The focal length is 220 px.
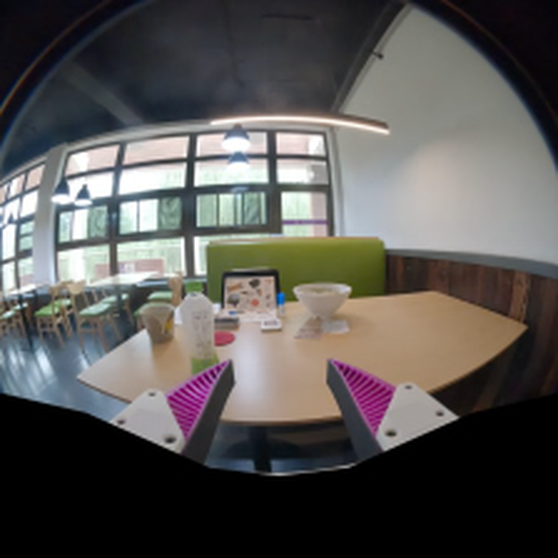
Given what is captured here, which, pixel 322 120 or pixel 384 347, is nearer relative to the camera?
pixel 384 347

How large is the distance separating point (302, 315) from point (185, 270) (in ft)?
9.415

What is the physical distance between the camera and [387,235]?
1.926 m

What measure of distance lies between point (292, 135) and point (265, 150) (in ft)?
1.866

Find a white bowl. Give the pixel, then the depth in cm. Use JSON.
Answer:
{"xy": [322, 302], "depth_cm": 66.9}

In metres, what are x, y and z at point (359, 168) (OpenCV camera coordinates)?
(0.992, -1.354, 2.308)

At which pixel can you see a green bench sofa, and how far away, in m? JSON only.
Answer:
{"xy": [300, 260], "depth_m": 1.494}

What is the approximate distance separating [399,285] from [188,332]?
4.656 ft

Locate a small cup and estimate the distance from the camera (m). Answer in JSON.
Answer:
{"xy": [158, 320], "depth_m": 0.511}

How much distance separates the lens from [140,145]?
2.600 meters

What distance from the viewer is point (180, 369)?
0.398 m

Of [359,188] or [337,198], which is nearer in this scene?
[359,188]

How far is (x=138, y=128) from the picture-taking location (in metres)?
2.293

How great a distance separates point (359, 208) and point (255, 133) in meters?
2.142

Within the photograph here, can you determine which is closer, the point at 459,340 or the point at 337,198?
the point at 459,340

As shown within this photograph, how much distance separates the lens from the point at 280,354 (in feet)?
1.561

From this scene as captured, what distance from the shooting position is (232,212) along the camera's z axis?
3.191m

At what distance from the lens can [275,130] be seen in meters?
3.033

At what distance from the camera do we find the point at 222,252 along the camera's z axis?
4.844 feet

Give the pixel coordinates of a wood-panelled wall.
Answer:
[474, 280]

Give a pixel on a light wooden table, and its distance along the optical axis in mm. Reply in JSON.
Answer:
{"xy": [337, 349], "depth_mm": 481}

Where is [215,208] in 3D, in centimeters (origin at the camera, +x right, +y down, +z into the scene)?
(-97.5, -107.3, 312.0)
